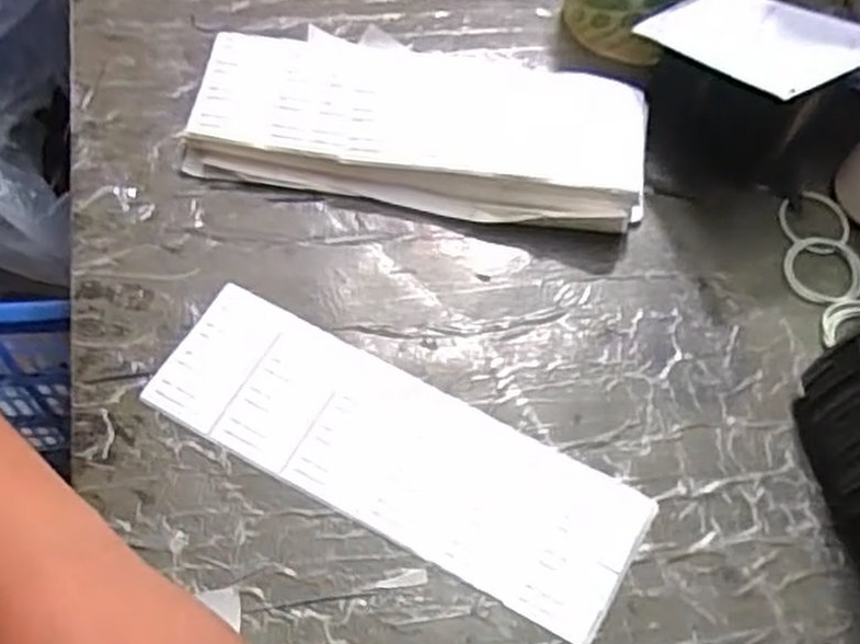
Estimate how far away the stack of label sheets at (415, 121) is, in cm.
49.7
